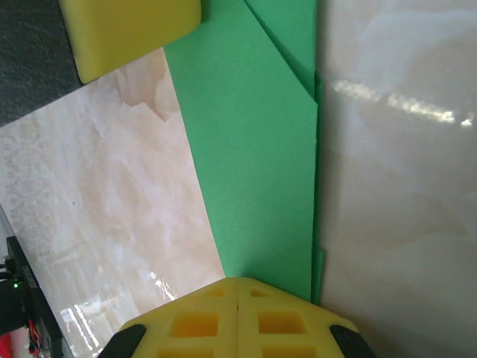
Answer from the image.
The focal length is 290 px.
- does the paper @ (249, 112) fall within 80 millimeters of gripper tips
a) Yes
b) No
- a
